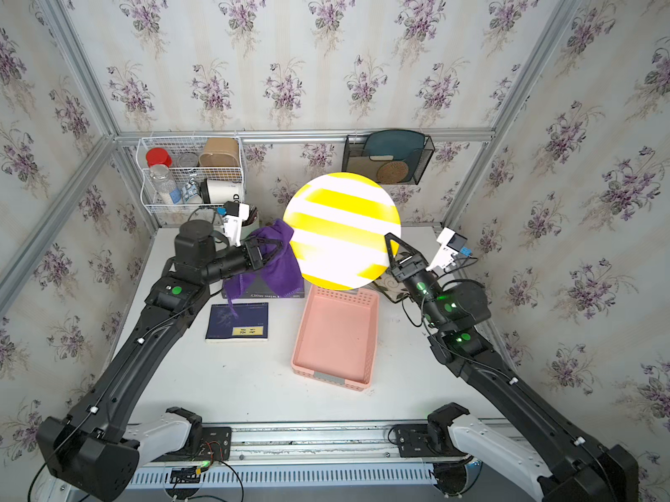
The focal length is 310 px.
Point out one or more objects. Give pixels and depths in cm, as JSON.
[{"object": "clear plastic bottle", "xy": [162, 185], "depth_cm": 93.3}, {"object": "teal plate in holder", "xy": [402, 145], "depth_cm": 96.6}, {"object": "red lidded jar", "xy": [155, 156], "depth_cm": 93.7}, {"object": "round cork coaster", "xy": [390, 172], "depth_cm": 98.8}]
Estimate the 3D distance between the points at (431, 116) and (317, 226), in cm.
60.1
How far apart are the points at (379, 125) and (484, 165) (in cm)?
39.2
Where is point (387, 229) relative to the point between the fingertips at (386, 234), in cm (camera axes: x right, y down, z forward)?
0.1, -1.0, -0.6
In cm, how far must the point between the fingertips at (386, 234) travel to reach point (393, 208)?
5.6
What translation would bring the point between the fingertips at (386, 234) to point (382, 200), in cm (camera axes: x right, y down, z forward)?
-0.8, -7.2, -0.1
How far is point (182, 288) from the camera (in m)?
0.51
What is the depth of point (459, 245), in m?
0.58
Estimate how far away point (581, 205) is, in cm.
71.9
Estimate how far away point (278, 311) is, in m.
0.99
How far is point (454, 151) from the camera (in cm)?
103.8
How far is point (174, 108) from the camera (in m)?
0.93
